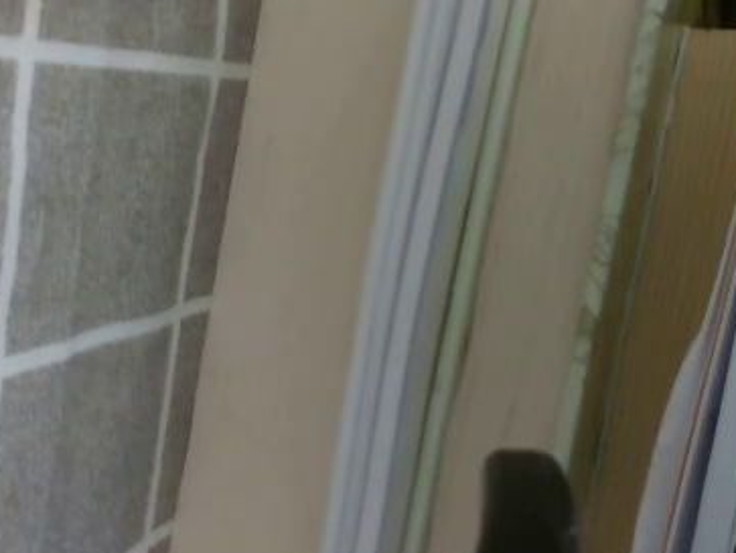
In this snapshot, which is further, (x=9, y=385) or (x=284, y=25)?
(x=284, y=25)

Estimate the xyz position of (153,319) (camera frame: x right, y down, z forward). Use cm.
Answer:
(-3.5, 0.7, 20.2)

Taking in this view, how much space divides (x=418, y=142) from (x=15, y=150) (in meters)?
0.059

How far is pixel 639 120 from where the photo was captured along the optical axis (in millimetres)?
184

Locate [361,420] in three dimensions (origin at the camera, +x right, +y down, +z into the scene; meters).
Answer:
(-0.001, 0.022, 0.190)

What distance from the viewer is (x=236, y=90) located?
0.699 ft

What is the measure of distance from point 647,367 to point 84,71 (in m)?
0.103

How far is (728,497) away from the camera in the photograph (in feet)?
0.456

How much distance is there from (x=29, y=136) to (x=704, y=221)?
0.356 ft

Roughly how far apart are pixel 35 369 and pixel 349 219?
0.059 m

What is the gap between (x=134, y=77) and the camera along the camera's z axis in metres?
0.184

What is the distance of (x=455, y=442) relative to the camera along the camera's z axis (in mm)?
193

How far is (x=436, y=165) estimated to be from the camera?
184 mm

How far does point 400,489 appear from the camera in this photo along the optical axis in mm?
189

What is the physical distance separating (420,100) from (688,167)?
4.9 centimetres

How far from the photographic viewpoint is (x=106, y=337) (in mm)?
190

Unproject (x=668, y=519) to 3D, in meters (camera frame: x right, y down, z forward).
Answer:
(0.035, 0.028, 0.143)

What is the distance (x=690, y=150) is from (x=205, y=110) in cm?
8.1

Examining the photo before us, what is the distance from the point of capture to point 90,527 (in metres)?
0.197
